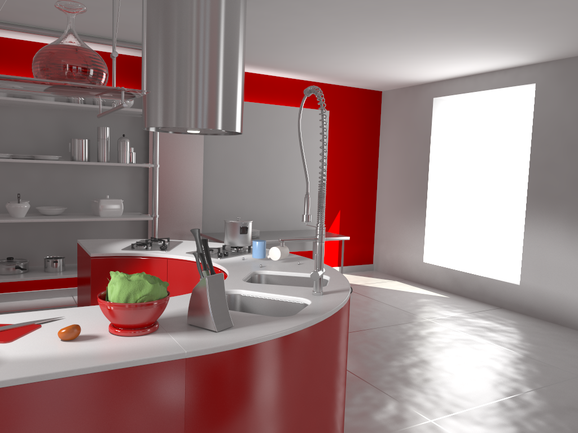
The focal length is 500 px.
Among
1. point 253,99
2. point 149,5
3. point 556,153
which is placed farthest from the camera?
point 253,99

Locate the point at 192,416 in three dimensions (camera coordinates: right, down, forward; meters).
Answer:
(-0.29, 0.60, 1.50)

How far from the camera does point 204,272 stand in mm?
1719

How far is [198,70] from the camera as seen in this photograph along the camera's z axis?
2932 mm

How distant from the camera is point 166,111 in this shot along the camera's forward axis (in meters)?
2.96

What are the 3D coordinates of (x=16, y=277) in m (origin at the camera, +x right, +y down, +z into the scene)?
(-2.35, 0.53, 4.33)

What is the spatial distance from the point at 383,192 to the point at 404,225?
63 cm

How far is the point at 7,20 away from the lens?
422cm

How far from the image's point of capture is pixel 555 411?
308 centimetres

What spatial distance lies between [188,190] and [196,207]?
206mm

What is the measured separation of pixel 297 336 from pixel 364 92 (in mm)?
5774

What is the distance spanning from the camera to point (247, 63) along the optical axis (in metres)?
5.64

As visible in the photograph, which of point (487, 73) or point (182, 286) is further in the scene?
point (487, 73)

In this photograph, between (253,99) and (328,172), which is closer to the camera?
(253,99)

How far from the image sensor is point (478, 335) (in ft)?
14.8

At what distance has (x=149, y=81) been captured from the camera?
3017 millimetres

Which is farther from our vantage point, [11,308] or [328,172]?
[328,172]

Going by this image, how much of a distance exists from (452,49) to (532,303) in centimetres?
269

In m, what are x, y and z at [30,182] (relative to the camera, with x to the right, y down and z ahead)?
(-2.47, -0.32, 4.79)

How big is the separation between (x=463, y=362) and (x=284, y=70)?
379 centimetres

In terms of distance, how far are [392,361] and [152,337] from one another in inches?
104

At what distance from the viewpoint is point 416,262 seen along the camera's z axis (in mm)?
6625

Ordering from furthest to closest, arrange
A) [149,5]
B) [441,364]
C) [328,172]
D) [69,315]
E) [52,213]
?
[328,172], [52,213], [441,364], [149,5], [69,315]
